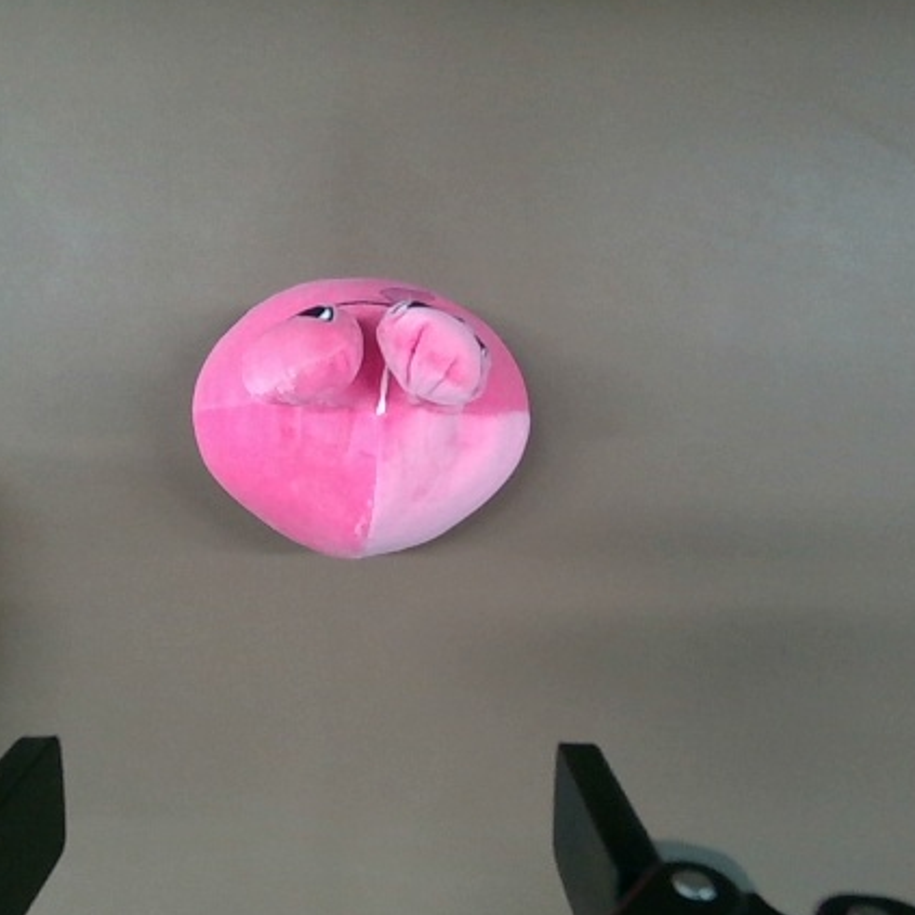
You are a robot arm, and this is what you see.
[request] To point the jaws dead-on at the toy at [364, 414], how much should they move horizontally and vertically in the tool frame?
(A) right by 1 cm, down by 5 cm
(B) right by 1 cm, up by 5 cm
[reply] B
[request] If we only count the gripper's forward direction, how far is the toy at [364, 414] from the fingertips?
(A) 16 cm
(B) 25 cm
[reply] B
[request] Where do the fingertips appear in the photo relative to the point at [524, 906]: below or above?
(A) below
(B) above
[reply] B
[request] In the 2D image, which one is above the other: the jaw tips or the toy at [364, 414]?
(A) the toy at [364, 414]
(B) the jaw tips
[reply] A
